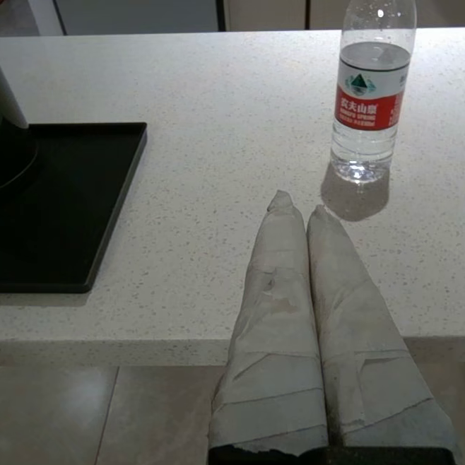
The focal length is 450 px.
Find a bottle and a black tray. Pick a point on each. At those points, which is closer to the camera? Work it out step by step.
Bottle: at (381, 20), depth ~ 35.8 cm
Black tray: at (13, 242), depth ~ 40.9 cm
Compare the depths: 35.8 < 40.9
Closer: bottle
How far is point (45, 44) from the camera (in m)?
0.73
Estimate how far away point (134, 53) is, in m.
0.69
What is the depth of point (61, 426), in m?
1.13
